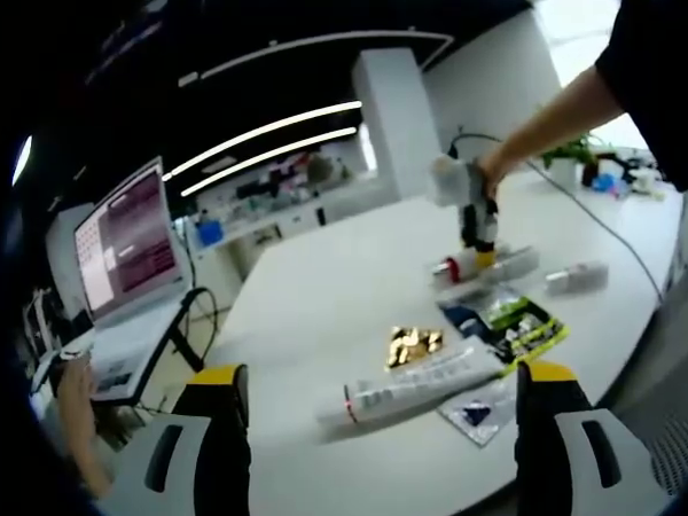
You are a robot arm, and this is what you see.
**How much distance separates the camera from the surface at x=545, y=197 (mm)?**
629 mm.

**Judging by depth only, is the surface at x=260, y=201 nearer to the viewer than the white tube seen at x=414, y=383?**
No.

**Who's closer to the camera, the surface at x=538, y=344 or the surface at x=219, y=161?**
The surface at x=538, y=344.

